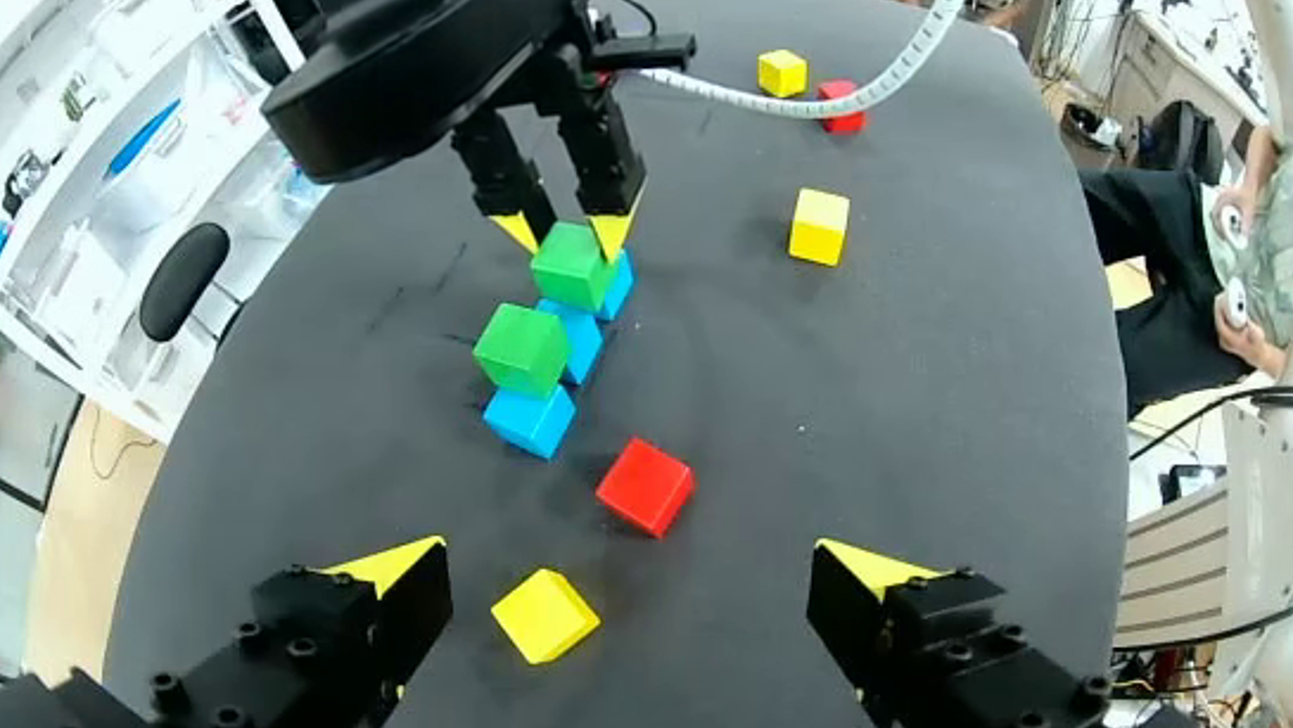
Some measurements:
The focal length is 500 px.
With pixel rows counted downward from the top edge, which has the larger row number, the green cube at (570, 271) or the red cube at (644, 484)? The red cube.
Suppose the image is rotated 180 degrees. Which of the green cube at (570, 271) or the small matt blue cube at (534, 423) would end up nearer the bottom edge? The green cube.
